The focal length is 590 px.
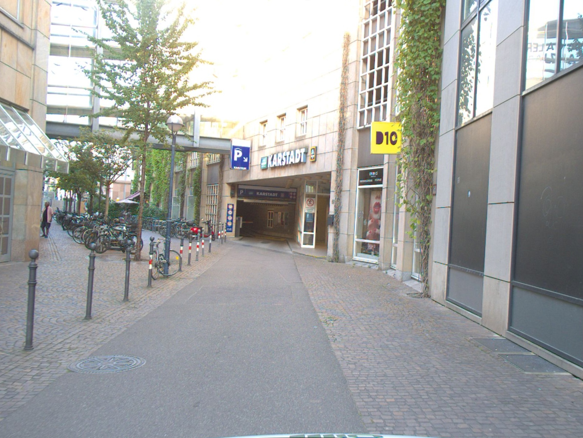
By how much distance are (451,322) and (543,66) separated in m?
3.77

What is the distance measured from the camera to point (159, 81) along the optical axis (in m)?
20.1

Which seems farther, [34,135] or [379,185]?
[379,185]

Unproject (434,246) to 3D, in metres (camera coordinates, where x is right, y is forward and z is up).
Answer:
(2.96, 12.10, -0.55)

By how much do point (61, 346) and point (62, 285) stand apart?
562 cm

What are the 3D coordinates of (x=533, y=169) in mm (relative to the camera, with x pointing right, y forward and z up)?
(3013, 7236, 588)

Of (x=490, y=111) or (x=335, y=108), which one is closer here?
(x=490, y=111)

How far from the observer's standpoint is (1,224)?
49.7ft

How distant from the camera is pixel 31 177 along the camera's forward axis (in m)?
16.0

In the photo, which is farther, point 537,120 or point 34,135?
point 34,135

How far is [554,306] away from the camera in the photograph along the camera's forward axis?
656 centimetres

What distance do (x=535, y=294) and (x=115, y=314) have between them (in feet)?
20.5

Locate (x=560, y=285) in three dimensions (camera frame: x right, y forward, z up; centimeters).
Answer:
(298, 645, -70)

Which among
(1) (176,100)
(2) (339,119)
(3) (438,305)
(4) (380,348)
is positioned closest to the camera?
(4) (380,348)

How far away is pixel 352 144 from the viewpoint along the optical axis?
69.5ft

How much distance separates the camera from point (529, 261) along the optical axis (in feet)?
23.7

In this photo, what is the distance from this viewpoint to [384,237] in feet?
60.3

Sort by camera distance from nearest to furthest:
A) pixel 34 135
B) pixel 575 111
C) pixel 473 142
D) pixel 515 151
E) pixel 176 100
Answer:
pixel 575 111 < pixel 515 151 < pixel 473 142 < pixel 34 135 < pixel 176 100

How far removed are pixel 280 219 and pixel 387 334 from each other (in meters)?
32.9

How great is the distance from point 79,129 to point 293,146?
9792 millimetres

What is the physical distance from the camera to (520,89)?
7.75 m

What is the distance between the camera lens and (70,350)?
6808 millimetres

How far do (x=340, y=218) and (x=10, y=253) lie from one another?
1093 cm
